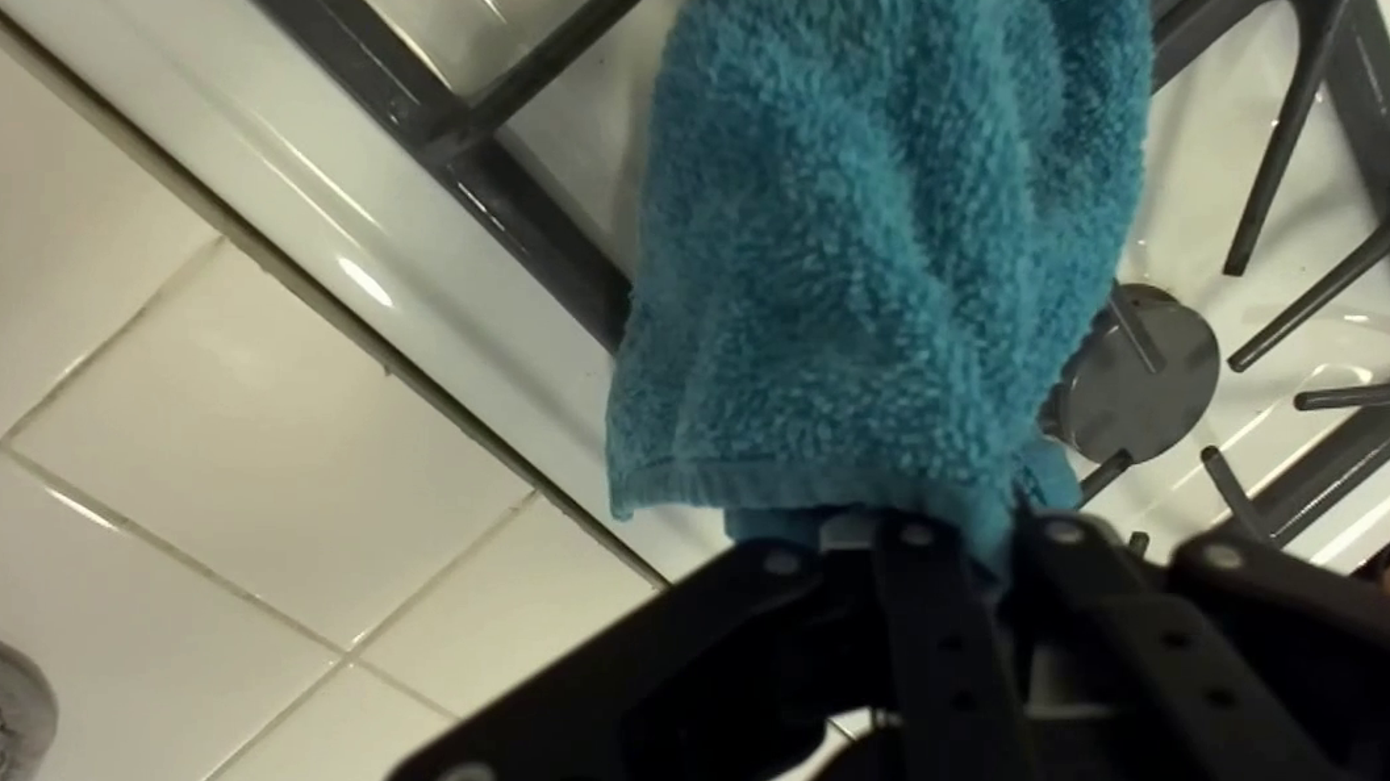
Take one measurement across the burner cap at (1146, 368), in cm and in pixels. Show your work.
True size ≈ 6.5 cm
Opposite edges: (1090, 458), (1186, 307)
Size in pixels = sqrt((1186 - 1090)^2 + (458 - 307)^2) = 179 px
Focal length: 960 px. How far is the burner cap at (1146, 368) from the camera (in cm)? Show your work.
Distance = focal length * true size / size in pixels = 960 * 6.5 / 179 = 34.9 cm
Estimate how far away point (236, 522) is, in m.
0.275
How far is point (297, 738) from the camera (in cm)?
30.6
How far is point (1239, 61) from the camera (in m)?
0.329
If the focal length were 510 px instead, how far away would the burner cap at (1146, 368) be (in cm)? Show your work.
Distance = focal length * true size / size in pixels = 510 * 6.5 / 179 = 18.5 cm
